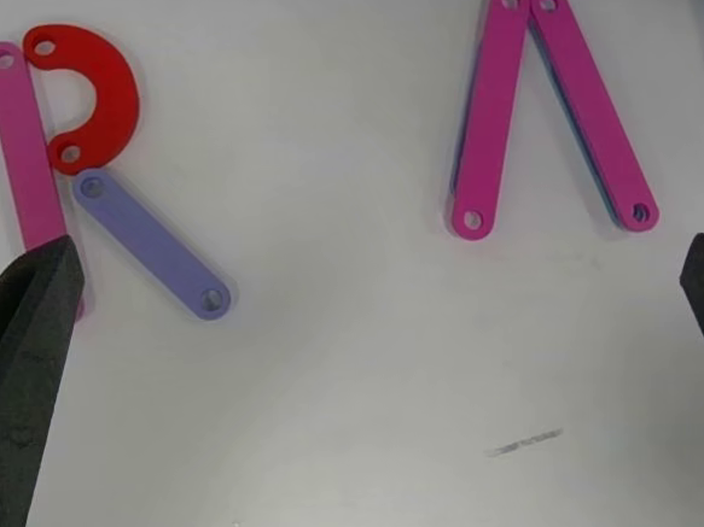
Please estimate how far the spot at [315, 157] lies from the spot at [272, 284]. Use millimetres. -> ~64 millimetres
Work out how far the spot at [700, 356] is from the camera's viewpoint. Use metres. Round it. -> ~0.39 metres
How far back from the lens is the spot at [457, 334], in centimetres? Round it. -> ~36 centimetres
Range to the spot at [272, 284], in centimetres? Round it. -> ~35 centimetres
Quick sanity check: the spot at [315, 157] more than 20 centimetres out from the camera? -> yes
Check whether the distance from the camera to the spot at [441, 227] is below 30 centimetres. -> no
